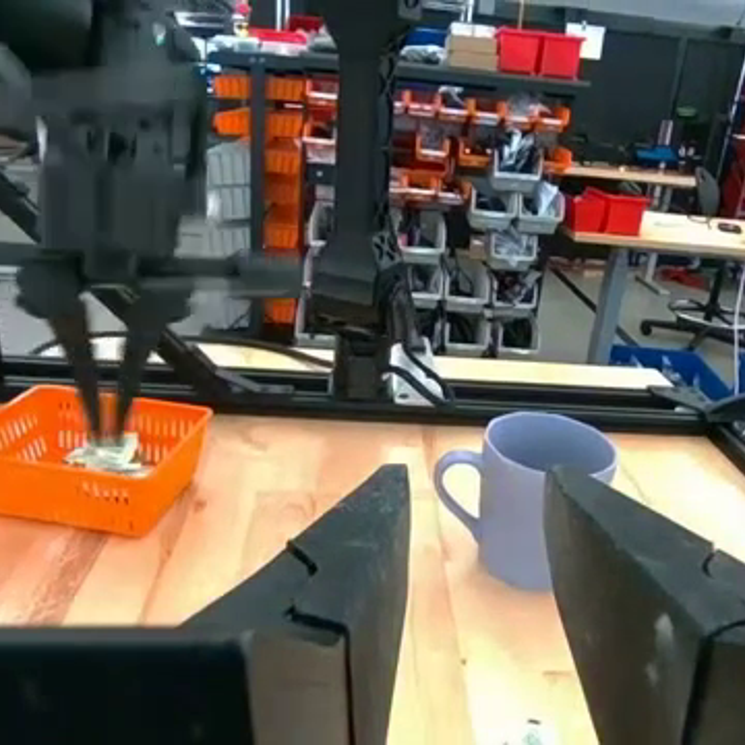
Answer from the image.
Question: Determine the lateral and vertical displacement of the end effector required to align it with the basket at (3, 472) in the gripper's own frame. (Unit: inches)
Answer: left 11.2 / down 6.4

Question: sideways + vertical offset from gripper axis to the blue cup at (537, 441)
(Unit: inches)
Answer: right 3.1 / down 6.0

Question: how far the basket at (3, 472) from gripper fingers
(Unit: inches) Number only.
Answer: 17.4

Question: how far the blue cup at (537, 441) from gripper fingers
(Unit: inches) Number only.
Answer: 14.6

